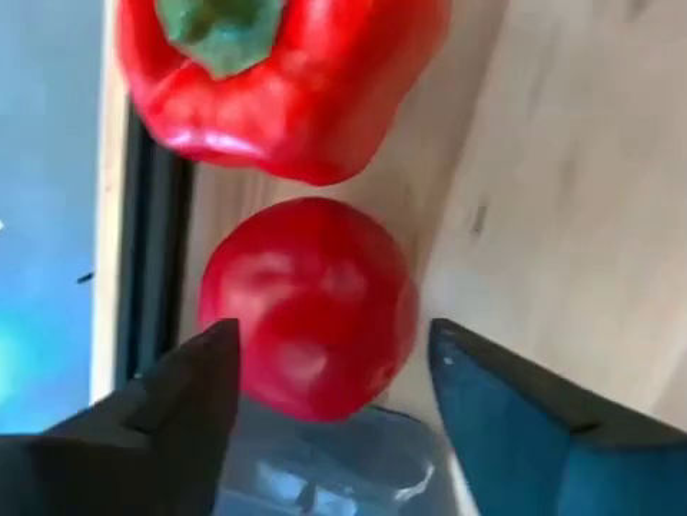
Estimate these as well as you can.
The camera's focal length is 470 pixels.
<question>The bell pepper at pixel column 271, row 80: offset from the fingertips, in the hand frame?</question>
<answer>0.6 inches left, 2.3 inches up, 0.1 inches forward.</answer>
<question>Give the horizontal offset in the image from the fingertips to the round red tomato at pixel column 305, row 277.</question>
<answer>0.3 inches left.</answer>
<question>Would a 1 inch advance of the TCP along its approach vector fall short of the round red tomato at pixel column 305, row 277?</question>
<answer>No.</answer>
